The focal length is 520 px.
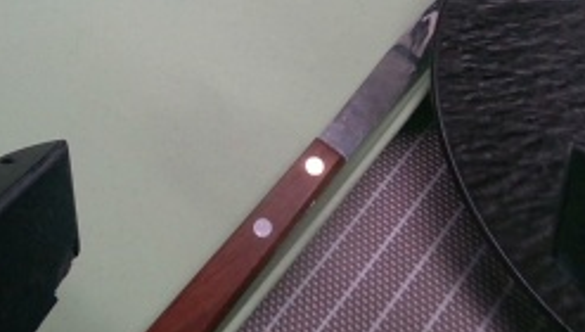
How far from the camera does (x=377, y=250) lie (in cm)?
17.7

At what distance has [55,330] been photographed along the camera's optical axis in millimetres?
170

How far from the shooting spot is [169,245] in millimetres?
180

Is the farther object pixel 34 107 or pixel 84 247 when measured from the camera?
pixel 34 107

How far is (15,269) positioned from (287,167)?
123 millimetres

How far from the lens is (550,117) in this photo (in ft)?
0.566

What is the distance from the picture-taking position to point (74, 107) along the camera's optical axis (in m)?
0.201

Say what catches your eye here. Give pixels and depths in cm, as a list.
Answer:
- wooden-handled knife (261, 231): 16.8 cm

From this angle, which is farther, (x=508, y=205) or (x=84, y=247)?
(x=84, y=247)

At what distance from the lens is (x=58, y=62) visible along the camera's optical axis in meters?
0.210

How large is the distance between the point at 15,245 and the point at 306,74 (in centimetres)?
14.6

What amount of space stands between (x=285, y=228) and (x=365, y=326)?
0.130ft

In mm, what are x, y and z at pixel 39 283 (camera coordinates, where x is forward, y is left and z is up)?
(78, 39, -18)

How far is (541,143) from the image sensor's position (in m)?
0.168

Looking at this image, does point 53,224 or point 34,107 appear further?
point 34,107

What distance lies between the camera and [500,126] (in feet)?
0.553

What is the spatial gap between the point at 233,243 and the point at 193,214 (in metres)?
0.024

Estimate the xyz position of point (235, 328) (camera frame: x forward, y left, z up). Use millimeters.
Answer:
(157, 17, -48)
